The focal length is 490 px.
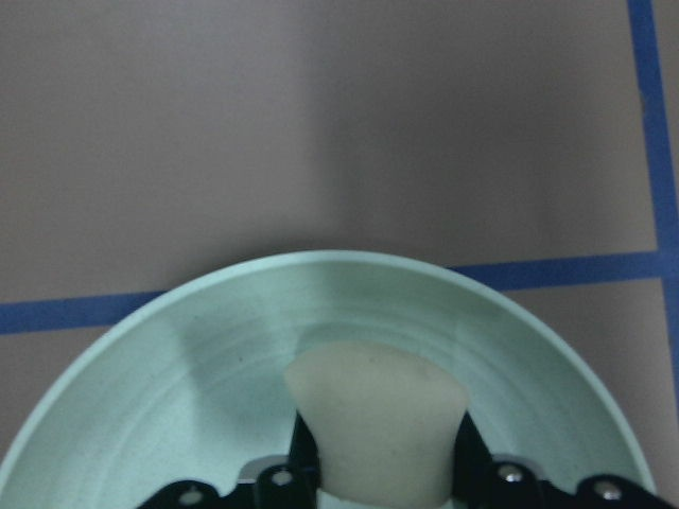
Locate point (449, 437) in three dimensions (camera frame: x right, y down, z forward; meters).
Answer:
(0.028, 0.050, 0.133)

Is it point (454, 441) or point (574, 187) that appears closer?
point (454, 441)

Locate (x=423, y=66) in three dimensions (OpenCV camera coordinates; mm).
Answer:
(28, -67, 174)

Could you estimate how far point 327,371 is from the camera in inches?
5.67

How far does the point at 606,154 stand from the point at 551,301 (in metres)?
0.058

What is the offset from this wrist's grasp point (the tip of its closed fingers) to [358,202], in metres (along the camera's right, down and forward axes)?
(-0.007, -0.076, 0.008)

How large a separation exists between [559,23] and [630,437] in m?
0.143

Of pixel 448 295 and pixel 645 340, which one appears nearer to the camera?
pixel 448 295

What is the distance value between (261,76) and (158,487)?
0.138 meters

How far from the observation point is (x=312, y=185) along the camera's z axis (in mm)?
168

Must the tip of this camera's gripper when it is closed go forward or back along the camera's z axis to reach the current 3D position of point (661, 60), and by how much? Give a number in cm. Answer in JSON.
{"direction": "forward", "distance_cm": 2.1}

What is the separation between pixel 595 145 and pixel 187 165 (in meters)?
0.145

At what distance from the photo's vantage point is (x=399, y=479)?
0.126 m

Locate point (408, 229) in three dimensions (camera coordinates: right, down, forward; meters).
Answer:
(0.022, -0.008, 0.170)

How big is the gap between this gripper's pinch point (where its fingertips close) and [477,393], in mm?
35

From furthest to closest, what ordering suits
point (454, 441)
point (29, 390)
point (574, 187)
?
point (574, 187)
point (29, 390)
point (454, 441)

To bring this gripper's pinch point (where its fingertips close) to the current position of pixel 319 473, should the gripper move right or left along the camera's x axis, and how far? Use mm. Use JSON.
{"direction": "left", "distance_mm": 18}

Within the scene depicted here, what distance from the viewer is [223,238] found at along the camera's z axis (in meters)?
0.164

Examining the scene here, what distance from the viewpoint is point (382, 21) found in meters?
0.174

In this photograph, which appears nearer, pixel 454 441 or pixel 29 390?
pixel 454 441

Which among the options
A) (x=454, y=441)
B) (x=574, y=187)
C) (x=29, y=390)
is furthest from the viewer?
(x=574, y=187)

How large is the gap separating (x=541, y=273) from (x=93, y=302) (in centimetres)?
15.2

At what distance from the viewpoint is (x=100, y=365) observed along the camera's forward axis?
0.136 meters

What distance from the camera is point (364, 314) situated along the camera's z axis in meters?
0.159

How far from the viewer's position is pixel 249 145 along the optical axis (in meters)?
0.167

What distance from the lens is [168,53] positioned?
16.7cm

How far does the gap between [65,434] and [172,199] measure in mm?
77
